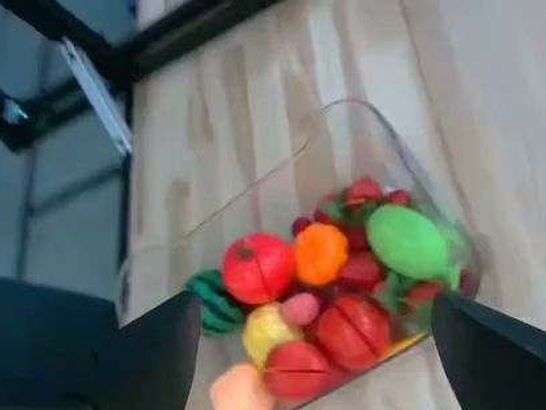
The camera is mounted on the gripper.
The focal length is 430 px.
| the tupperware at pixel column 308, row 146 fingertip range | 0.343 m. |
